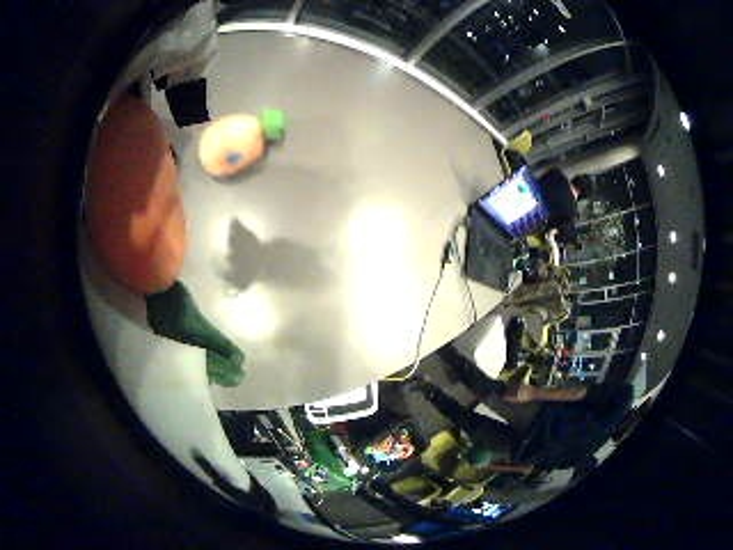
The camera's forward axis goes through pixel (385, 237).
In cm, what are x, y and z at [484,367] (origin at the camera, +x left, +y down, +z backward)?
(-74.3, 106.9, -98.6)

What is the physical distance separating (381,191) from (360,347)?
12.69 inches

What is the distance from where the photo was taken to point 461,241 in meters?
0.511

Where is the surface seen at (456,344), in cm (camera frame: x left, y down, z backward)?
(-54.0, 90.9, -114.7)

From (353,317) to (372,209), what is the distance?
8.43 inches

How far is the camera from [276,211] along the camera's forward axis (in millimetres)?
250

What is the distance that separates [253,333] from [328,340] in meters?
0.125

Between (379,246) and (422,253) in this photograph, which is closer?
(379,246)

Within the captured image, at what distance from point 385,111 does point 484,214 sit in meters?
0.494

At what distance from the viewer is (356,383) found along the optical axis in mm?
254

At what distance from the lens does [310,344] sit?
23.5 centimetres

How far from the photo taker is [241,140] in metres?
0.173

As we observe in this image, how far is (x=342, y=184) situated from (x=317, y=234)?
0.371 ft

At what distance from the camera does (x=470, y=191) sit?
614 millimetres

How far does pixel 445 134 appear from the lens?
604mm

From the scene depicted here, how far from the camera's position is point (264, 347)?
0.194 metres

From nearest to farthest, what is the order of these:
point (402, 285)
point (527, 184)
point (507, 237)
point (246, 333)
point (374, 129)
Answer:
point (246, 333) → point (402, 285) → point (374, 129) → point (527, 184) → point (507, 237)

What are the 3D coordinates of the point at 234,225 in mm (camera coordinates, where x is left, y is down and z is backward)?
(239, -7, -209)

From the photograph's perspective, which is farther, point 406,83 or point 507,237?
point 507,237

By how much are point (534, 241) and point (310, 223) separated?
10.543 feet

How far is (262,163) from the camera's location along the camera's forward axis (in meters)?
0.246

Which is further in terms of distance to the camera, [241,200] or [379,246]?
[379,246]

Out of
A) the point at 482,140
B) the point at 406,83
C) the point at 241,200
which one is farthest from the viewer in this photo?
the point at 482,140
